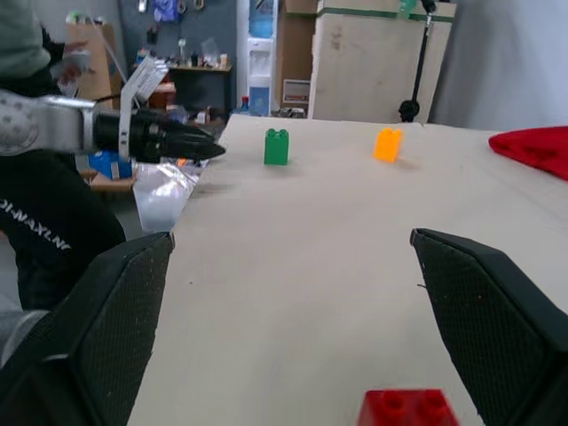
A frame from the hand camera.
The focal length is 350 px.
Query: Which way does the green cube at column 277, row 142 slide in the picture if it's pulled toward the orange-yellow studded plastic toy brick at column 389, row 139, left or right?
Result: Right
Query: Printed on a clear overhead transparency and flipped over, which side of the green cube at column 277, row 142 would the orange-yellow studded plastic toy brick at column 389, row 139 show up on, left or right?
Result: Left
